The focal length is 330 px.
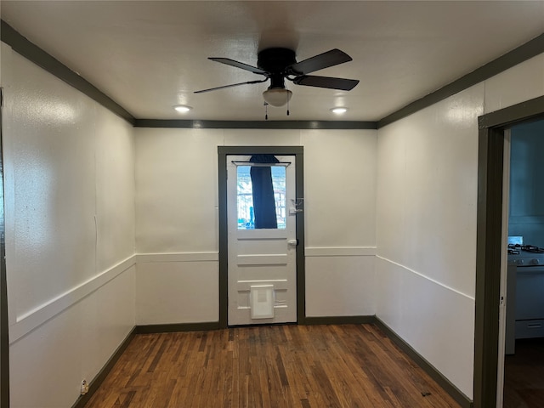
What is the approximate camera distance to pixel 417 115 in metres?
3.02

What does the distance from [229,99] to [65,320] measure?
83.0 inches

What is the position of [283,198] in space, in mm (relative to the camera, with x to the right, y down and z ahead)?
(138, -66, 3932)

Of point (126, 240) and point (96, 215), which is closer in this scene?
point (96, 215)

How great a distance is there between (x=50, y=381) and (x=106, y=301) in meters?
0.93

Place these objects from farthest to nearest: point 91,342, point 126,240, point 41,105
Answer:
point 126,240 > point 91,342 > point 41,105

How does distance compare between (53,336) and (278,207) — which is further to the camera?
(278,207)

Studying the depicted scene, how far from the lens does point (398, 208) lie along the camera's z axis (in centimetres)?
342

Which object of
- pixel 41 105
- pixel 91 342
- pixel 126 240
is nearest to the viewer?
pixel 41 105

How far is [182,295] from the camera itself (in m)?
3.81

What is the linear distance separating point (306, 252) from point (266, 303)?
2.50ft

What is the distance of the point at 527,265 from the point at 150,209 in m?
3.93

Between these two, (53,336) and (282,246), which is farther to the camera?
(282,246)

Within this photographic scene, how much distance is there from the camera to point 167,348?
337 cm

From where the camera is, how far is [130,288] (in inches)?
140

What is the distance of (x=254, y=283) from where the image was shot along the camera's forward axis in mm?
3914

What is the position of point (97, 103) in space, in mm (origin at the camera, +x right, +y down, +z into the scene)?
(-1427, -823, 2674)

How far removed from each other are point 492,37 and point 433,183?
1241 millimetres

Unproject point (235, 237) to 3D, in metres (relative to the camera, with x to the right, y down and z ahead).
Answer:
(-0.43, 0.40, 3.88)

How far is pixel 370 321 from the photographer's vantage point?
4.01m

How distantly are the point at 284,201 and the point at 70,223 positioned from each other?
90.1 inches

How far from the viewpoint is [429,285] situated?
111 inches

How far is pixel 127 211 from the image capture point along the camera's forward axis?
3441 millimetres
